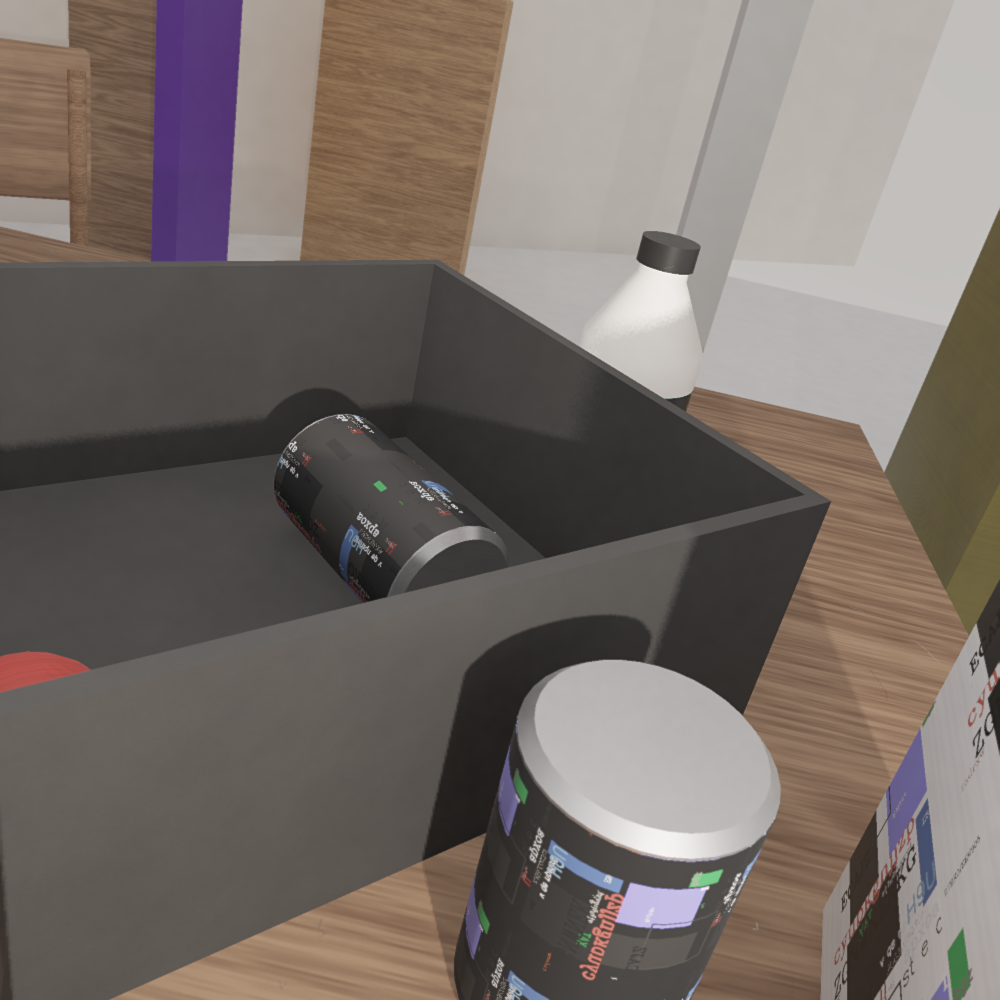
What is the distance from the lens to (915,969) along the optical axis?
259 millimetres

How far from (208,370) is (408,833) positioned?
0.30 meters

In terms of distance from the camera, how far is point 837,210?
16.996 feet

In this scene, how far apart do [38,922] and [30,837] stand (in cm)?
3.2

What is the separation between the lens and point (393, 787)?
0.32 metres

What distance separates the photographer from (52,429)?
496 mm

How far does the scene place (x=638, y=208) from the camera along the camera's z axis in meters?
4.56

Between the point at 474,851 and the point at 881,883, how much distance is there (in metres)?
0.14

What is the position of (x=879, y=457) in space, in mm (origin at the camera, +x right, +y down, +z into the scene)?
(1176, -132, 3014)

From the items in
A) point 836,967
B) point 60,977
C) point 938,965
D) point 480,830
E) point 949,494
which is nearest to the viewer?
point 938,965

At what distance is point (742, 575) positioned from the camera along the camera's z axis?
38.6cm

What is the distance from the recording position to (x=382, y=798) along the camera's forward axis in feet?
1.04

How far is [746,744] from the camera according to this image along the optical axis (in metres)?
0.27

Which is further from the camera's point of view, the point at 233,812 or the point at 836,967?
the point at 836,967

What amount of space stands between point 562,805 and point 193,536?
12.20 inches

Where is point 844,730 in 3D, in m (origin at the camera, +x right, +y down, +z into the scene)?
(0.165, 0.110, 0.466)
